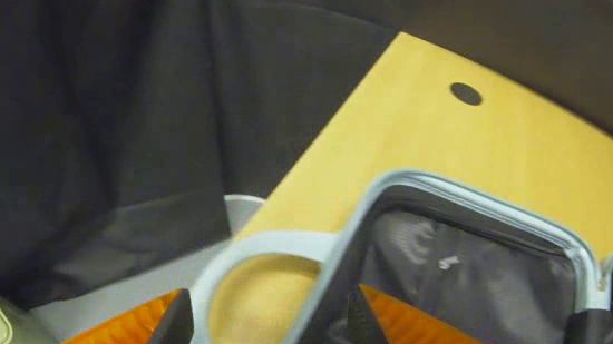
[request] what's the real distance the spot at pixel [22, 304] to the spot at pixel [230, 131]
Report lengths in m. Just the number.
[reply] 0.715
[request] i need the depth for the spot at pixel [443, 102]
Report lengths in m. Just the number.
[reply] 0.450
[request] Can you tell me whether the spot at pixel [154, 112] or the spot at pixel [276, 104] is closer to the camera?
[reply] spot at pixel [154, 112]
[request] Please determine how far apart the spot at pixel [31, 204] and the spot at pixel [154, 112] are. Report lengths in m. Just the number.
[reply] 0.307
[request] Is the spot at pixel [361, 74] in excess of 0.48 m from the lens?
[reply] Yep.
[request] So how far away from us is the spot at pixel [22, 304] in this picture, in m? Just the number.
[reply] 0.585
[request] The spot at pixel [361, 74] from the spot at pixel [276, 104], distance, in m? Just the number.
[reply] 0.223
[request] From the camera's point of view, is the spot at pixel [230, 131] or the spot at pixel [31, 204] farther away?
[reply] spot at pixel [230, 131]
